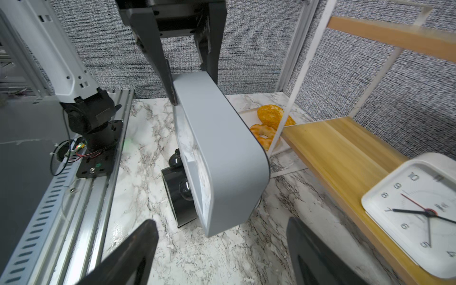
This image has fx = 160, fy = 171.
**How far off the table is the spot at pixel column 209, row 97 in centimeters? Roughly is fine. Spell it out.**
twenty-eight centimetres

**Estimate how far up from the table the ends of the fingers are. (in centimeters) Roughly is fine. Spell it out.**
twenty-five centimetres

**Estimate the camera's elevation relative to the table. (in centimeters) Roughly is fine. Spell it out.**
thirty-five centimetres

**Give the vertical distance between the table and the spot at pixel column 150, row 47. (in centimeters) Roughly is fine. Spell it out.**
thirty-one centimetres

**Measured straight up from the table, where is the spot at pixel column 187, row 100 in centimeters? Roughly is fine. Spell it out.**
twenty-eight centimetres

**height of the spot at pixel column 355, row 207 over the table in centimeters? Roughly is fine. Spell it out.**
sixteen centimetres

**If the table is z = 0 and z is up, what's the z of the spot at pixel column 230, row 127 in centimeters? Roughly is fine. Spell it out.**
twenty-eight centimetres

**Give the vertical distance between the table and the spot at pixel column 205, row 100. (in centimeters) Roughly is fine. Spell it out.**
twenty-eight centimetres

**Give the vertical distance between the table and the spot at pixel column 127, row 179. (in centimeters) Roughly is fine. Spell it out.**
zero centimetres

